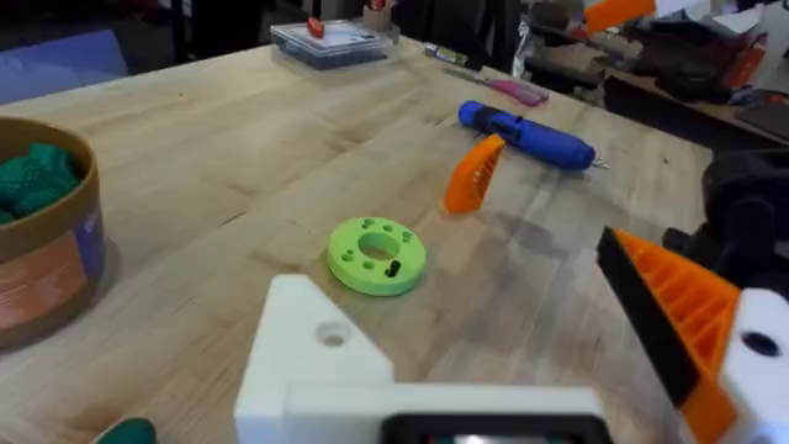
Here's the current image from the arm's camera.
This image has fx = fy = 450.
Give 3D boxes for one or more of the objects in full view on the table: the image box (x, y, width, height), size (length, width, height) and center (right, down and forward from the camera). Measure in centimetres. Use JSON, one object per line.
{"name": "green plastic disc", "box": [328, 217, 99, 79], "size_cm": [8.4, 8.1, 2.4], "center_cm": [-1.7, 3.2, 39.6]}

